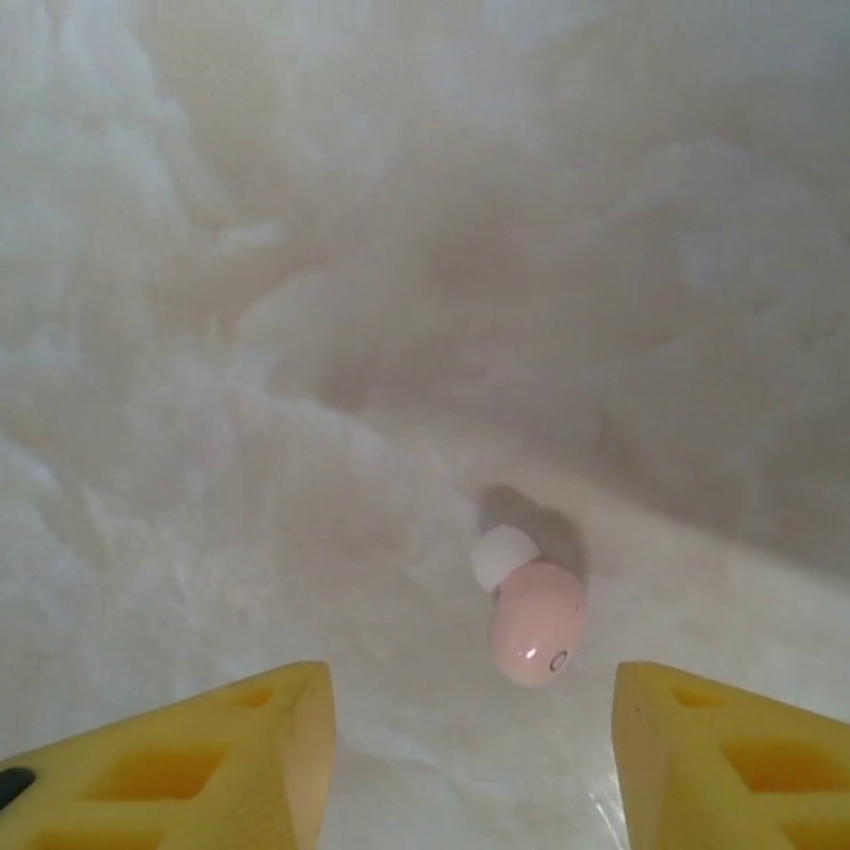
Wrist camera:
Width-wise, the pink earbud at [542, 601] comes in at 1.6 cm.
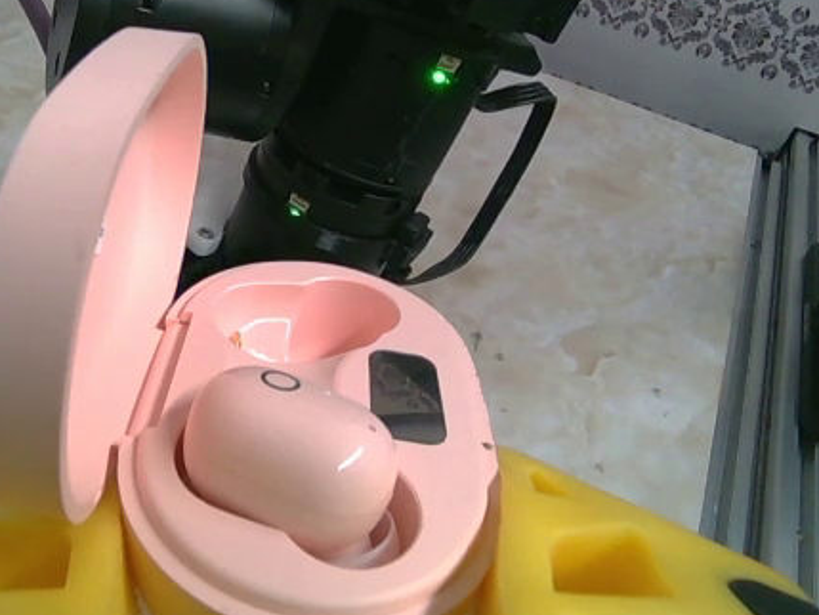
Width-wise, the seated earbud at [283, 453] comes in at 1.4 cm.
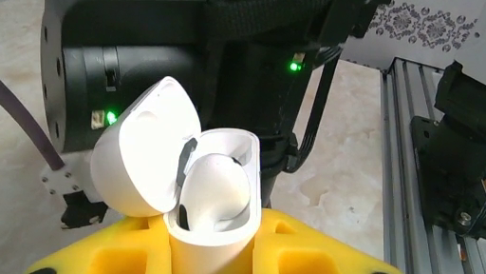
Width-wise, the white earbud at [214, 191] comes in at 1.6 cm.
